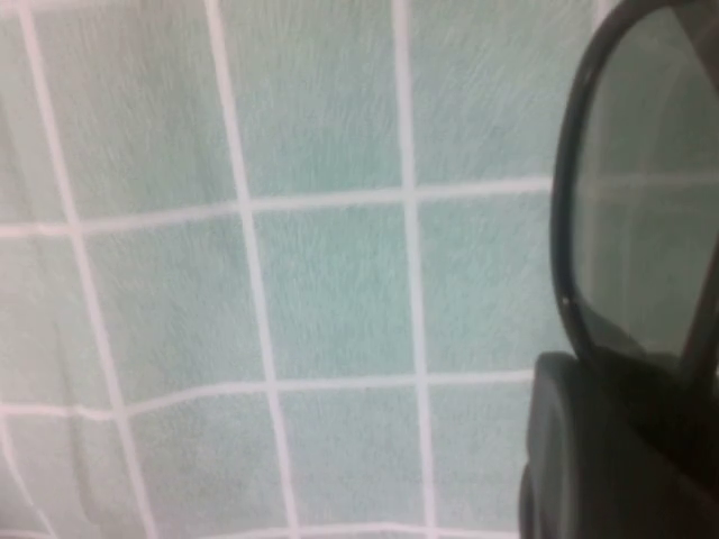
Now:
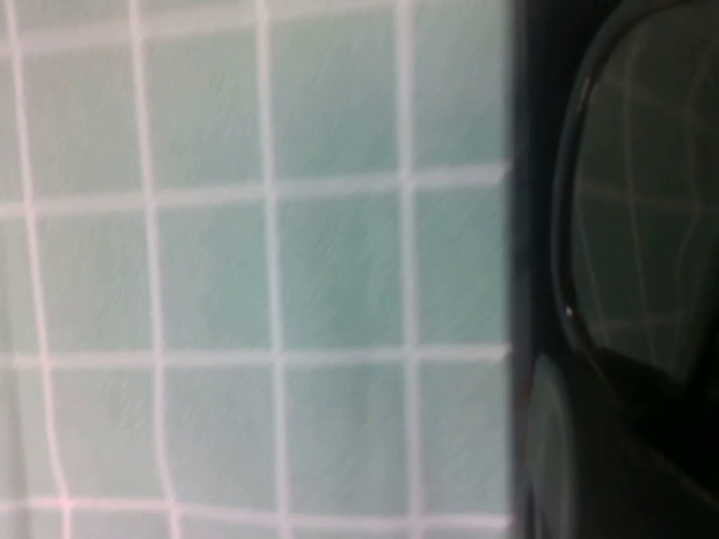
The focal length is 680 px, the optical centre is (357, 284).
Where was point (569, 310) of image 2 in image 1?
moved
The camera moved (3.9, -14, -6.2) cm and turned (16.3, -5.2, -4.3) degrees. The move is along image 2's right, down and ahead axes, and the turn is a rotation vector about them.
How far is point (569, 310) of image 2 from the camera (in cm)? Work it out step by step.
Match in image 1: it moved, so can't triangulate
Estimated depth ≈ 18.6 cm
